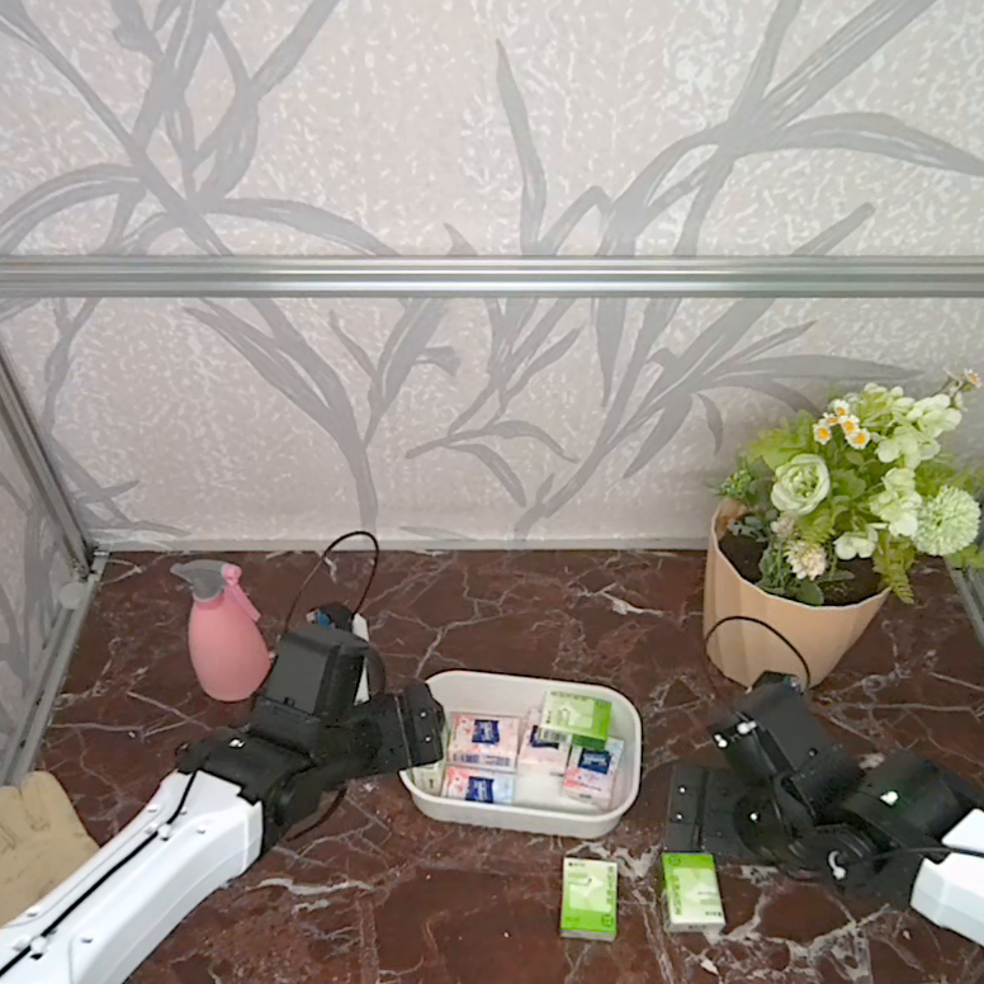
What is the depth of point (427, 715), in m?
0.777
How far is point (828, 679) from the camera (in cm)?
108.6
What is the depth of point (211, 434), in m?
1.135
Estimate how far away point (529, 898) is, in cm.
92.6
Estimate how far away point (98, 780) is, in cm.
101.5
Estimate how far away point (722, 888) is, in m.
0.906
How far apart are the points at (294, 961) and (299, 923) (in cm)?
3.6
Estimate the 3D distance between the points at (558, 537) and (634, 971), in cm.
59.2
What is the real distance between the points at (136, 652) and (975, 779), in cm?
96.9
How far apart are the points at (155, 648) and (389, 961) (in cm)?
48.9
